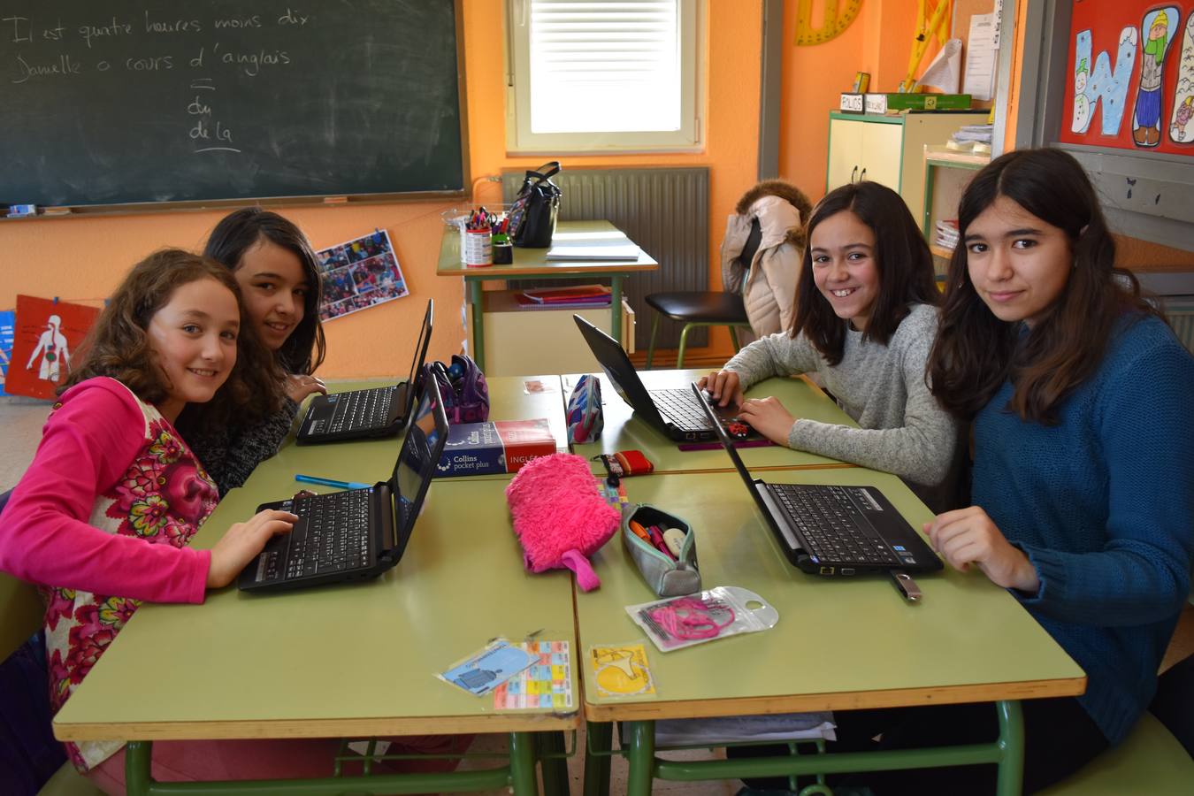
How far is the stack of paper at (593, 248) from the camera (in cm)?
366.8
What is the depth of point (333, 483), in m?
1.682
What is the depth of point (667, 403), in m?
1.864
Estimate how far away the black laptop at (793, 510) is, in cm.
138.6
